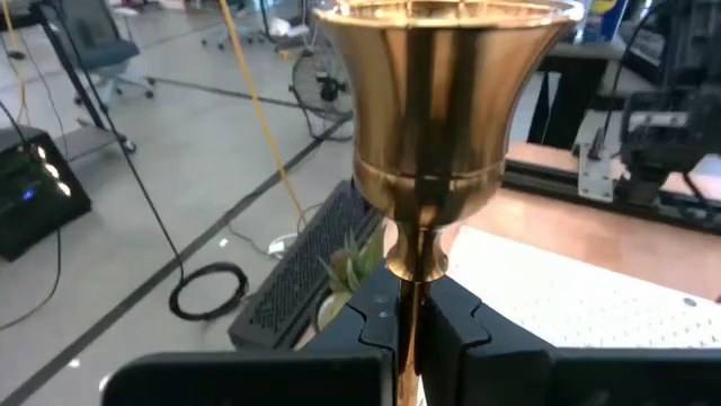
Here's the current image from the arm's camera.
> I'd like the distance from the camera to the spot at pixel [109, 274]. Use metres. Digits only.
1.69
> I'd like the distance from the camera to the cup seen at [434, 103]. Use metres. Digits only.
0.06
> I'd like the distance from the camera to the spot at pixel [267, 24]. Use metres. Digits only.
3.97
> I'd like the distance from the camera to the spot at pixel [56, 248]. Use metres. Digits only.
1.84
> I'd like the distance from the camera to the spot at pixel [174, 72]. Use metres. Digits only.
3.55
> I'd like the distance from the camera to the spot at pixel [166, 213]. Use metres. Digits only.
2.01
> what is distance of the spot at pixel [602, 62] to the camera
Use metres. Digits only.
0.80
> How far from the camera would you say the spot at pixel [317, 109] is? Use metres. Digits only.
2.55
